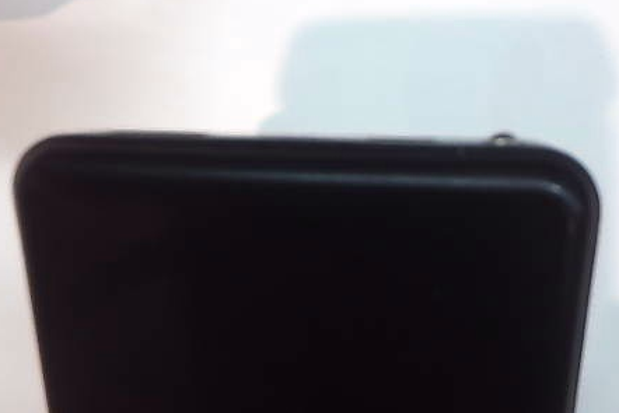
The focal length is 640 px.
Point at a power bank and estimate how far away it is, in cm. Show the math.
Pixel: (308, 352)
Edge pixels: (45, 382), (577, 382)
Apparent size = 577 - 45 = 532 px
Real size ~ 6.5 cm
Distance = focal length * real size / apparent size = 640 * 6.5 / 532 = 7.8 cm
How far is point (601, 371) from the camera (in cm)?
17.1
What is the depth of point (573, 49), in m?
0.16
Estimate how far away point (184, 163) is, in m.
0.07
